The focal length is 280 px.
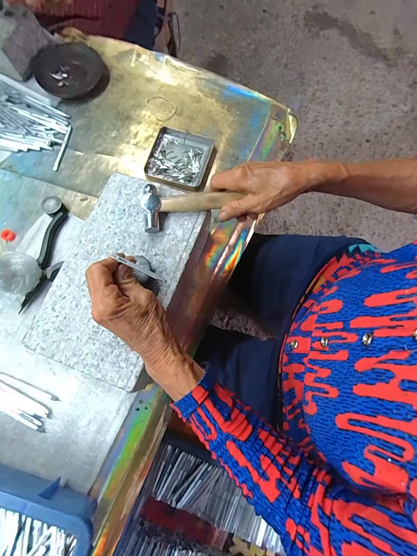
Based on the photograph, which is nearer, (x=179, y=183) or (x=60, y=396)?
(x=60, y=396)

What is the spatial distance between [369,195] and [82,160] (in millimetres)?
444

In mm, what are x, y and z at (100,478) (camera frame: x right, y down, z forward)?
(-135, 251, 350)

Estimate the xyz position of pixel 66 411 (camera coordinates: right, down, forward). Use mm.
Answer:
(-185, 175, 367)

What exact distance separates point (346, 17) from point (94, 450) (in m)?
1.906

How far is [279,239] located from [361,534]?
0.435m

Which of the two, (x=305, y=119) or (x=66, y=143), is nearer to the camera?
(x=66, y=143)

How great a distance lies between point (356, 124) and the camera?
3.751 feet

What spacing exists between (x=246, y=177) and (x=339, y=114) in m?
1.134

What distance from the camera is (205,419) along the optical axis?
0.266 meters

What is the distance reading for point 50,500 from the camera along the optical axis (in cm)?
28.9

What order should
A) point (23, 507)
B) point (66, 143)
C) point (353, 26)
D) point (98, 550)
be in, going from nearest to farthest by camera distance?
1. point (23, 507)
2. point (98, 550)
3. point (66, 143)
4. point (353, 26)

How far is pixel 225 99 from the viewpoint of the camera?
50.3cm

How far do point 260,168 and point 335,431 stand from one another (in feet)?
0.889

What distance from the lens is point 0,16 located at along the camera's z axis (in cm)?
48.5

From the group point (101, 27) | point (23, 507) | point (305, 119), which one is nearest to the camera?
point (23, 507)

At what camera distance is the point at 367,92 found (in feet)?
3.880

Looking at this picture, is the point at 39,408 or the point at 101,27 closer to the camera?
the point at 39,408

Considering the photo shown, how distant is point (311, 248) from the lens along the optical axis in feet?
1.623

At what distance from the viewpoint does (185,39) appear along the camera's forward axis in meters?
1.334

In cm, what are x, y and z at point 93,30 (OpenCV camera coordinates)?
(-27.2, -58.5, 66.2)

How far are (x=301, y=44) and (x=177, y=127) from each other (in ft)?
4.115

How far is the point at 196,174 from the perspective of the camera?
461mm
